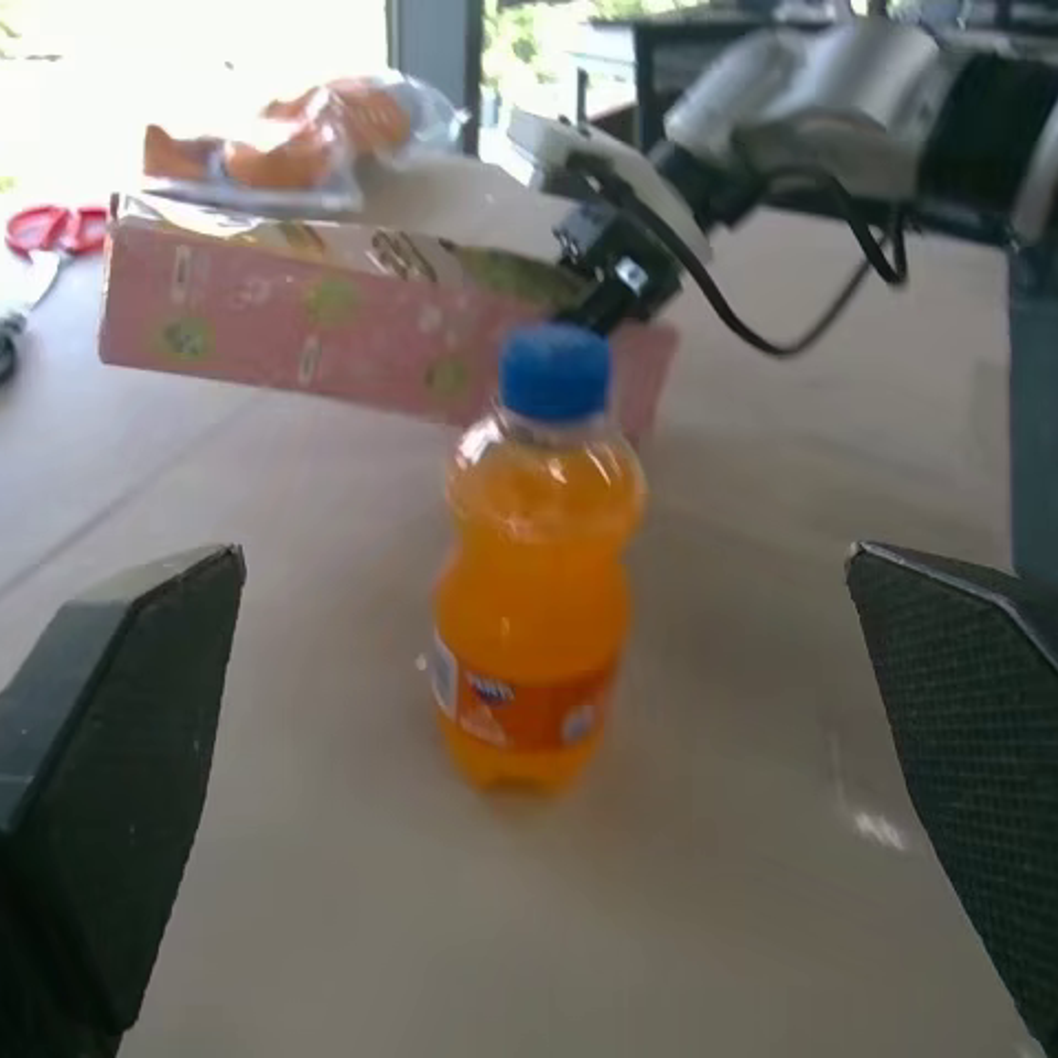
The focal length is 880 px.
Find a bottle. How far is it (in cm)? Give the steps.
Location: (527, 587)
Endpoints: (453, 547), (626, 566)
Size in pixels = √((626 − 453)² + (566 − 547)²) = 174 px
True size ≈ 4.8 cm
Depth = focal length × true size / size in pixels = 880 × 4.8 / 174 = 24.3 cm
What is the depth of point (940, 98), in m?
0.319
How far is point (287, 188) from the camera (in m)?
0.599
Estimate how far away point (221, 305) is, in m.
0.338
